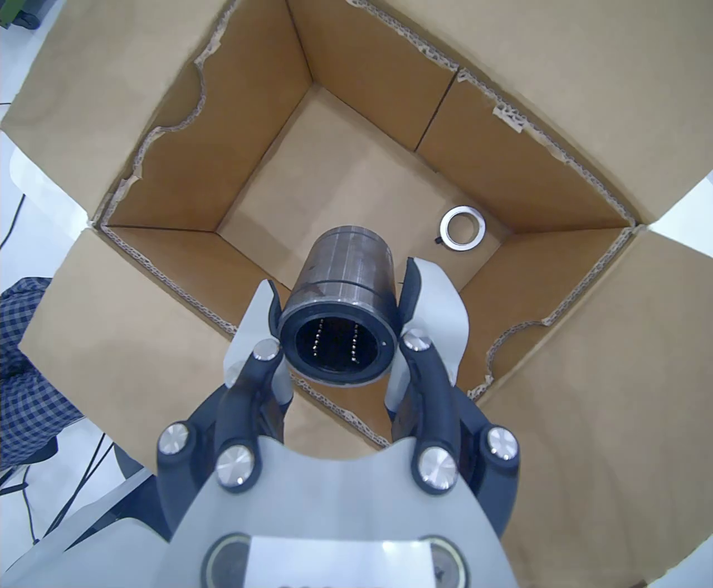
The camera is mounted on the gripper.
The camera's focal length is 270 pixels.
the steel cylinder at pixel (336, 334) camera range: 115 millimetres
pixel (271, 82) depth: 240 millimetres
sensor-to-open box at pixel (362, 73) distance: 219 millimetres
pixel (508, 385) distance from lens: 177 millimetres
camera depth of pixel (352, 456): 191 millimetres
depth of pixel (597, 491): 118 millimetres
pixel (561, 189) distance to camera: 177 millimetres
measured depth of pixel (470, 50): 141 millimetres
